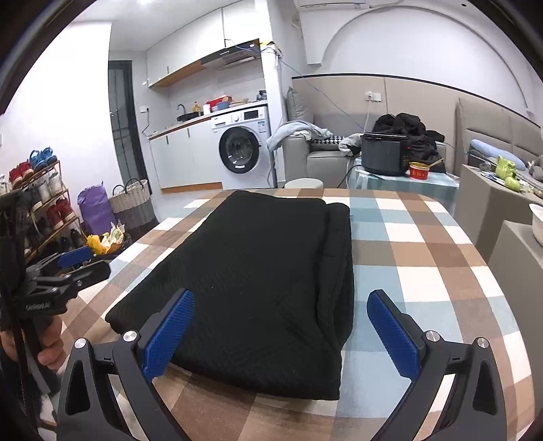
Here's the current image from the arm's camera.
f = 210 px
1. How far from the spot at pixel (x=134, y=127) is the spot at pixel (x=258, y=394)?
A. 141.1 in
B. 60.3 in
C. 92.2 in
A
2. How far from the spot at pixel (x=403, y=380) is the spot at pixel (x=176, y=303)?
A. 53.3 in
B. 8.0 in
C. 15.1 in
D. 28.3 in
B
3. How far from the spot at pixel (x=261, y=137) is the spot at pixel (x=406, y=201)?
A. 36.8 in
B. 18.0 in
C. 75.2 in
C
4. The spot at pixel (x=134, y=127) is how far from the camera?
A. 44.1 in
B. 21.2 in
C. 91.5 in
C
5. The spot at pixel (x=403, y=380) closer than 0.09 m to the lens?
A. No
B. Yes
A
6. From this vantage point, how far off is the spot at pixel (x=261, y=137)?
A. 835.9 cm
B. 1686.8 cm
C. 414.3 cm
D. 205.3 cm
D
